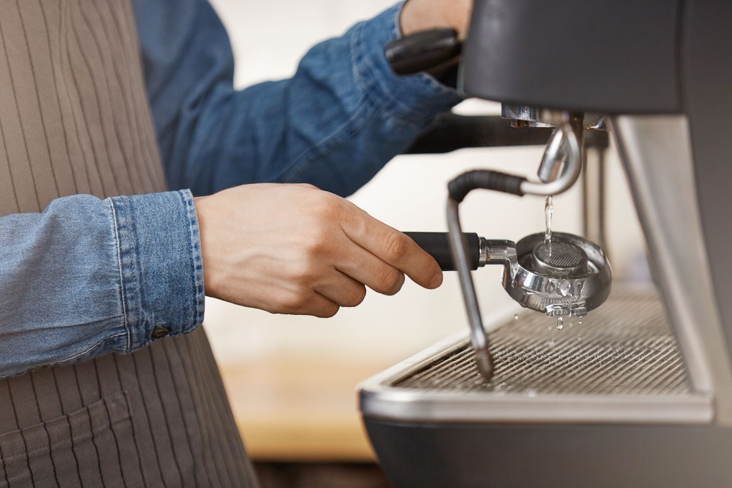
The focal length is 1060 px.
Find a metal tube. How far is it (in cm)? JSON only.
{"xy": [469, 291], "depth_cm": 74.4}
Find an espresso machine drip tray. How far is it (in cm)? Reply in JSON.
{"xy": [552, 371], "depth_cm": 77.2}
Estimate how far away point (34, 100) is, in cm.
87.6
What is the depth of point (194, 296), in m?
0.81
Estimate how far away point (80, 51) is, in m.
0.94
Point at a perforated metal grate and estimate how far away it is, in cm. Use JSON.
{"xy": [573, 354], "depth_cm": 82.0}
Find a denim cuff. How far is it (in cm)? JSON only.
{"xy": [159, 264], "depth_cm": 78.9}
